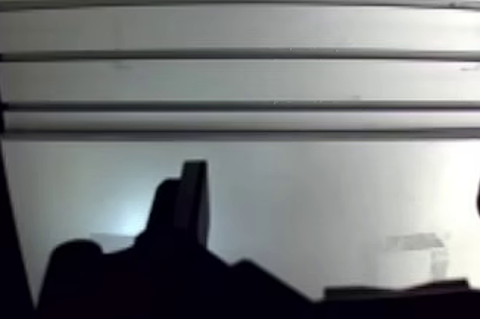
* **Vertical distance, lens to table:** 50.0 cm.
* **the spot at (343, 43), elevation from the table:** 0.0 cm.
